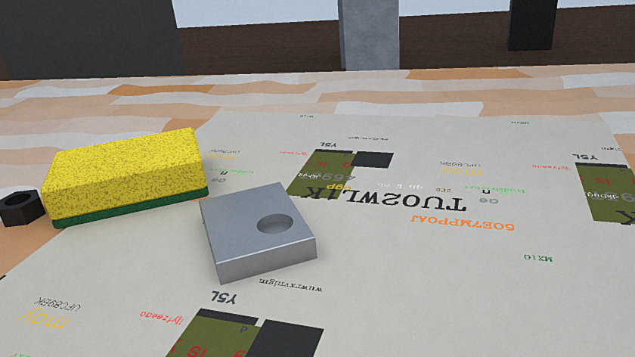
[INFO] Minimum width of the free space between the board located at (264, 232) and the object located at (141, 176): 1 in
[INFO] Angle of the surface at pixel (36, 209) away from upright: 0°
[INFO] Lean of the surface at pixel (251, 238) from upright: 90°
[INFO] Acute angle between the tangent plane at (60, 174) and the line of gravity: 90°
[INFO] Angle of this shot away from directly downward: 63°
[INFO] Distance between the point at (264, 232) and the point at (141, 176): 4 in
